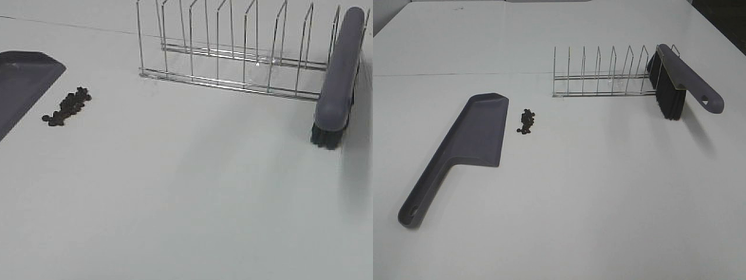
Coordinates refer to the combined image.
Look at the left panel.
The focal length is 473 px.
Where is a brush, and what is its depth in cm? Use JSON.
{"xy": [337, 76], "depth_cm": 51.0}
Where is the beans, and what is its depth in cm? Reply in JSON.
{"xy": [67, 106], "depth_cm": 60.0}
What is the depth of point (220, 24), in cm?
77.1
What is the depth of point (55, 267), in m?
0.43
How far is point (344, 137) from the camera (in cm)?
57.4
